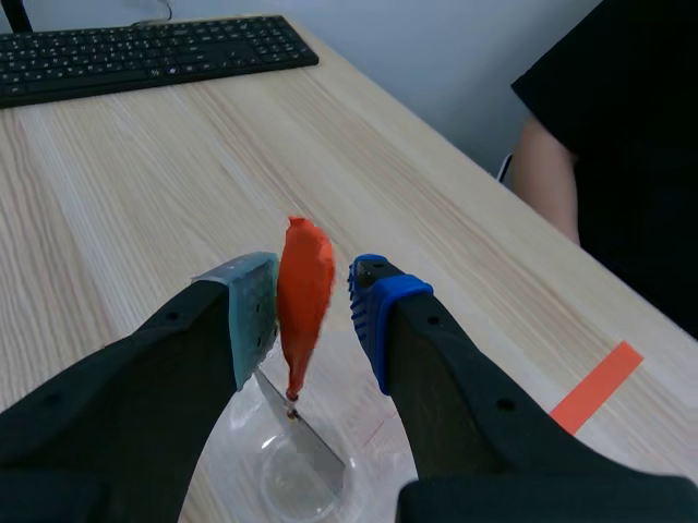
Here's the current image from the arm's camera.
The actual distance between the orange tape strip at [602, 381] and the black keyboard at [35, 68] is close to 62 centimetres.
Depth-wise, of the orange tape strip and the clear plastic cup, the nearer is the clear plastic cup.
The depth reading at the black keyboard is 44 centimetres.
